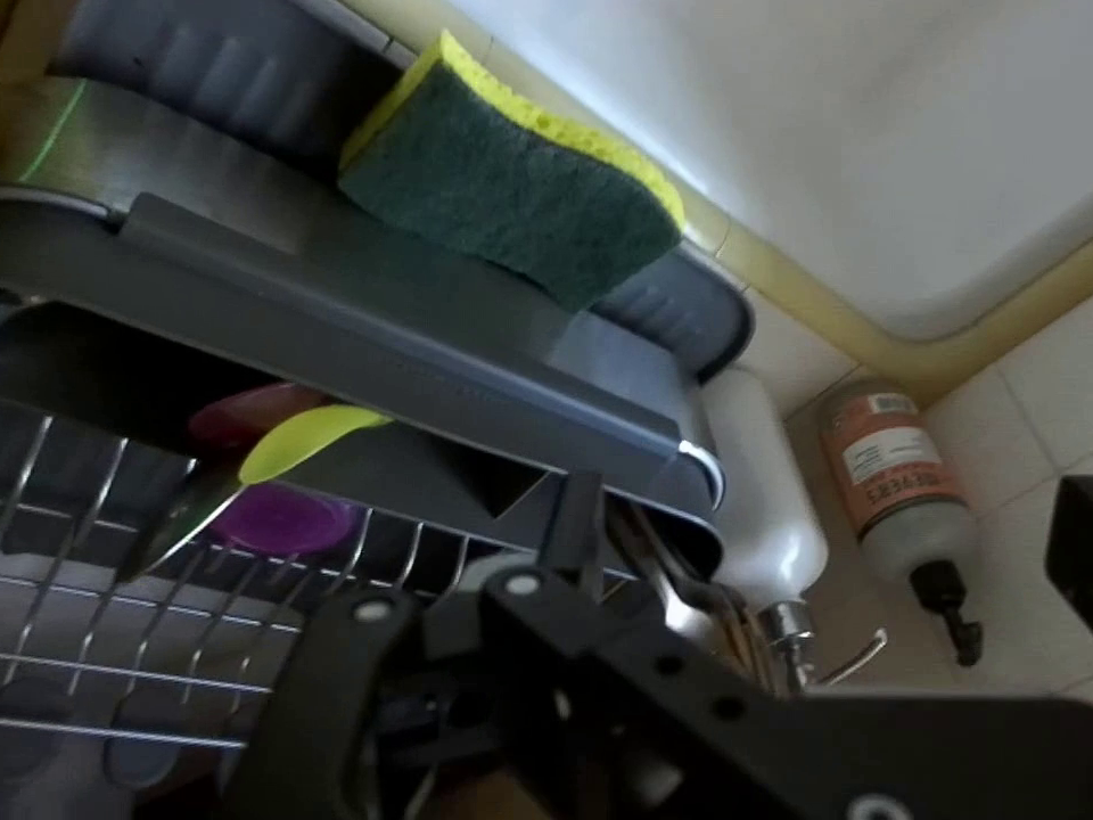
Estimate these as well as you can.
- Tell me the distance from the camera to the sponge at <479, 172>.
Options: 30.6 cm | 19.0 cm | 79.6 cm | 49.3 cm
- 30.6 cm
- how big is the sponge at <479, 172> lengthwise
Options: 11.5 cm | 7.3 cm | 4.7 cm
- 11.5 cm
